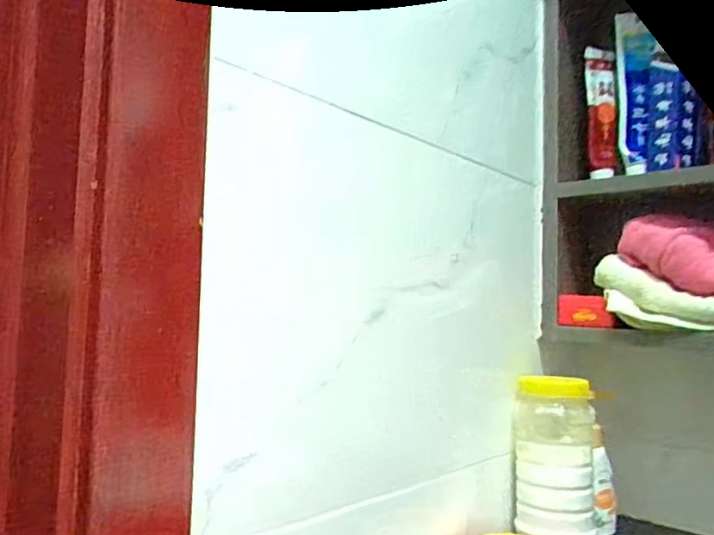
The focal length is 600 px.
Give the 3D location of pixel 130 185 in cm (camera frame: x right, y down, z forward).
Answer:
(-12.1, -4.4, 31.8)

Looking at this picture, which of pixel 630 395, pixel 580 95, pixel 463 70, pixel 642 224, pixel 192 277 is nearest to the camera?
pixel 192 277

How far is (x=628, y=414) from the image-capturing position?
1.098m

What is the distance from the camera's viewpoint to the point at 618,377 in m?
1.108

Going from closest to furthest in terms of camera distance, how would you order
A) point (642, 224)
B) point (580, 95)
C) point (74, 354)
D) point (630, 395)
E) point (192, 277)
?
1. point (74, 354)
2. point (192, 277)
3. point (642, 224)
4. point (580, 95)
5. point (630, 395)

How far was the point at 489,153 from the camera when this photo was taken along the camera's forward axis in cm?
79.9

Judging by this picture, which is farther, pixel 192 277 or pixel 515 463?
pixel 515 463

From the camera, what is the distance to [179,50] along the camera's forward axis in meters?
0.337

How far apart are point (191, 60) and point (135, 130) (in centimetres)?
5.5

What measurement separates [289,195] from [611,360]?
27.02 inches

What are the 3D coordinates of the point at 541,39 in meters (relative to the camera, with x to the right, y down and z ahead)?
(0.226, -0.281, 0.732)

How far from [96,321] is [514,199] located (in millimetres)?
533

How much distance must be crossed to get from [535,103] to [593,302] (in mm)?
254

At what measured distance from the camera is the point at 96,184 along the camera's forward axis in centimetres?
31.0

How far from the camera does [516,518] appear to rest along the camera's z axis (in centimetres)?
63.5

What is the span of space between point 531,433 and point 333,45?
0.685m

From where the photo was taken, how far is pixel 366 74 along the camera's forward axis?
0.962 m

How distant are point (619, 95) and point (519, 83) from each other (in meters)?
0.120

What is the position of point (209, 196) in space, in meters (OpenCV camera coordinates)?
(-0.223, -0.108, 0.903)

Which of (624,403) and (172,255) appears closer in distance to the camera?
(172,255)

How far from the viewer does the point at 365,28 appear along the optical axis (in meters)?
0.947

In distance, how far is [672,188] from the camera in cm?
60.0

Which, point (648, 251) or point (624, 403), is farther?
point (624, 403)
